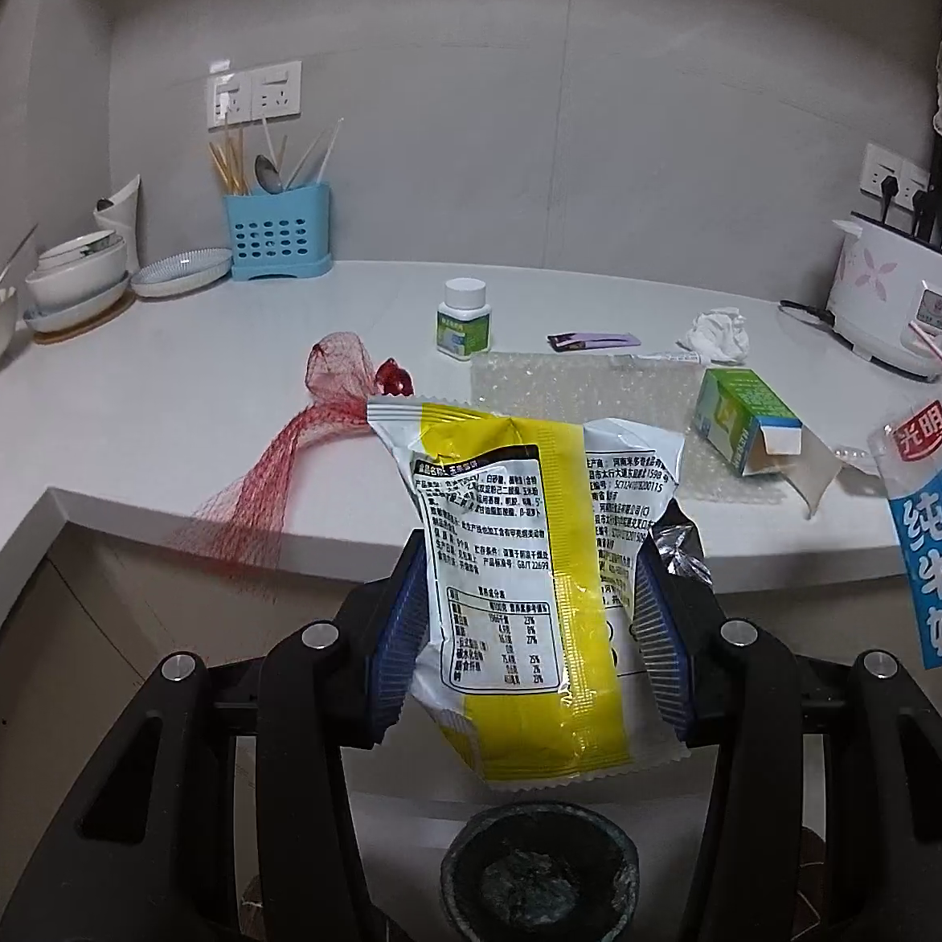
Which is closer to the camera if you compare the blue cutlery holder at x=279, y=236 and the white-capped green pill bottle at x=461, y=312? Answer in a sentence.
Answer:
When the blue cutlery holder at x=279, y=236 and the white-capped green pill bottle at x=461, y=312 are compared by distance to the camera, the closer is the white-capped green pill bottle.
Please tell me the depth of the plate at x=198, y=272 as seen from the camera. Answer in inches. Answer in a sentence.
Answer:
Relative to the camera, the plate at x=198, y=272 sits at a depth of 22.3 inches.
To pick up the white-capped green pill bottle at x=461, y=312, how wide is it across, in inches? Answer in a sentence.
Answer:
In reality, the white-capped green pill bottle at x=461, y=312 is 1.9 inches wide.
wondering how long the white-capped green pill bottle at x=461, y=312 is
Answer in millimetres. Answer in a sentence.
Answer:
Measured end to end, the white-capped green pill bottle at x=461, y=312 is approximately 75 millimetres.
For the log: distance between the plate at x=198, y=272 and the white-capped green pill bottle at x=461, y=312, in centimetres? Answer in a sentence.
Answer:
The real-world distance between the plate at x=198, y=272 and the white-capped green pill bottle at x=461, y=312 is approximately 44.5 centimetres.
